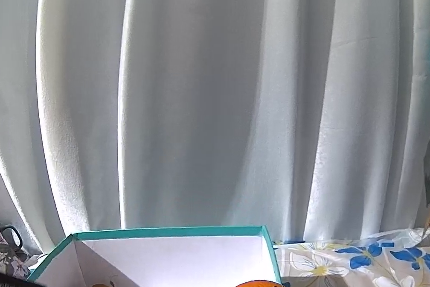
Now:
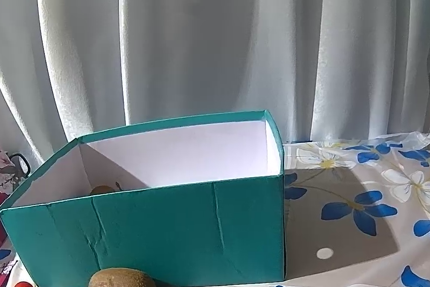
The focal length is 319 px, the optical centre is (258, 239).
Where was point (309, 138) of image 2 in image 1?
[302, 238]
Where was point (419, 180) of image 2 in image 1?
[410, 286]
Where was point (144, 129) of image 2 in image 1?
[141, 235]
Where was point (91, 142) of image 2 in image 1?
[87, 240]
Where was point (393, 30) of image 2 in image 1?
[393, 128]
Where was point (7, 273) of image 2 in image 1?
out of view
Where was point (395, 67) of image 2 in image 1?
[392, 166]
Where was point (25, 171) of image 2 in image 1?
[17, 247]
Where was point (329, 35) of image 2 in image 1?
[328, 135]
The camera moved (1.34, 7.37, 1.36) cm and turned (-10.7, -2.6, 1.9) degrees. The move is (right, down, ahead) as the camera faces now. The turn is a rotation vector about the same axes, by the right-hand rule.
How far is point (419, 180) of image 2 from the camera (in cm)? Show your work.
Match in image 1: (410, 286)
Lens distortion: too large to triangulate
Depth ≈ 45.2 cm
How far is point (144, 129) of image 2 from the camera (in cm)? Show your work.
Match in image 1: (141, 235)
Lens distortion: too large to triangulate
Depth ≈ 40.4 cm
